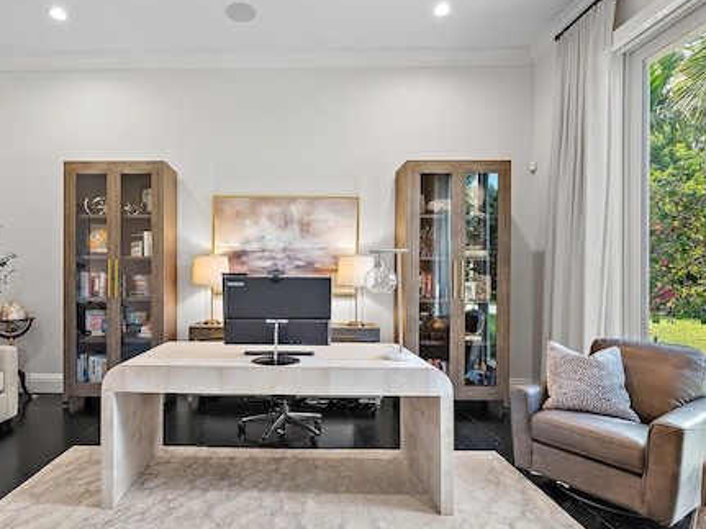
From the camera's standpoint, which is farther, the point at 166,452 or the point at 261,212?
the point at 261,212

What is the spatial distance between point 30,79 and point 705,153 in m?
5.36

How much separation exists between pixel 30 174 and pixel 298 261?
106 inches

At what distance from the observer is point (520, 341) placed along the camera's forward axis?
15.9 ft

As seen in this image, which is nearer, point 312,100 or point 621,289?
point 621,289

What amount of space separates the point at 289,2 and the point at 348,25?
1.96 ft

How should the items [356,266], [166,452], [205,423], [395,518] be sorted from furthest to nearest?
1. [356,266]
2. [205,423]
3. [166,452]
4. [395,518]

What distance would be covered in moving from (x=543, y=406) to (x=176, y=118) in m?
3.87

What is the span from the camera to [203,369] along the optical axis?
2278 mm

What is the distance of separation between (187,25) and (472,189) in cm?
275

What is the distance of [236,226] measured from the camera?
15.0 ft

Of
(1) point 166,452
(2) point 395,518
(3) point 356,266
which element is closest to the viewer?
(2) point 395,518

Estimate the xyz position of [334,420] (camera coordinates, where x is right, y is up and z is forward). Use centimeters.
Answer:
(-16, -124, 391)

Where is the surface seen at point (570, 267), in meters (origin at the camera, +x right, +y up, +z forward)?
(1.64, -0.03, 4.07)

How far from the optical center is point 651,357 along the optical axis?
2924 mm

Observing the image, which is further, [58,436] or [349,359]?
[58,436]

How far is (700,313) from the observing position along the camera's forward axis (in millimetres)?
3329

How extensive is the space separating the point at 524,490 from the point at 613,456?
0.49m

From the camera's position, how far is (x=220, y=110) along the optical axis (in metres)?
4.64

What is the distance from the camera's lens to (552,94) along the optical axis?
4.57 meters

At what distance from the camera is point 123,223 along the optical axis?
410cm

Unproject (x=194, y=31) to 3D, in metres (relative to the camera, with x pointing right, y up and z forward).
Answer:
(-1.37, 1.99, 4.21)

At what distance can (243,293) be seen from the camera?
254 cm
